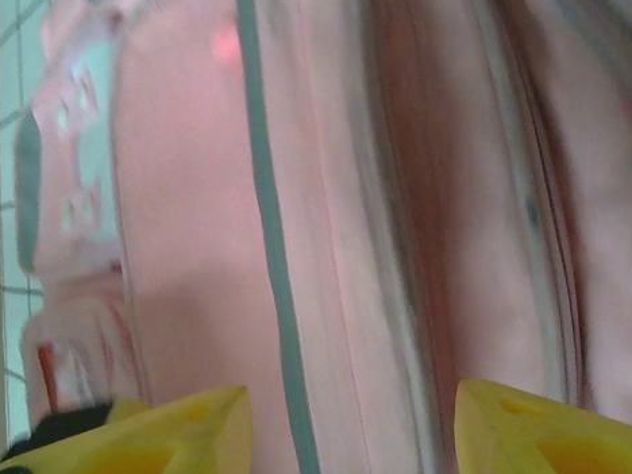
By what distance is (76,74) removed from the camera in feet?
0.936

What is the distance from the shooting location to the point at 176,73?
0.712ft

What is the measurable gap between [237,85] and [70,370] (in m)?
0.190

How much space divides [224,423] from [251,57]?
13.5cm

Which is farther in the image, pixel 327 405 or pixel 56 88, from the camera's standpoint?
pixel 56 88

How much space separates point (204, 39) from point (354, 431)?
0.149 metres

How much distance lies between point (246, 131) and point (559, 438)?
0.148m

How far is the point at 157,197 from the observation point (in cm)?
23.2

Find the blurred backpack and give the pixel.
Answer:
[353, 181]

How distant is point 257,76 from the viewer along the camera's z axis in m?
0.179

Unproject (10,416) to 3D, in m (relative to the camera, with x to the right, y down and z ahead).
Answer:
(-0.374, 0.219, 0.673)

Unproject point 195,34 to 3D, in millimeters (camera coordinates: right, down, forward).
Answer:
(-47, -78, 205)

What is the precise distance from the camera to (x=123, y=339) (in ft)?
0.859

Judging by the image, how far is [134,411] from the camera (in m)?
0.188

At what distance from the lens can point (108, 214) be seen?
10.31 inches

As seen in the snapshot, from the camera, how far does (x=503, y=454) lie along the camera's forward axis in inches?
2.61

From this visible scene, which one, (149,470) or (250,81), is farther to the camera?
(250,81)

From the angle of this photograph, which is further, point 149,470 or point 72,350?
point 72,350
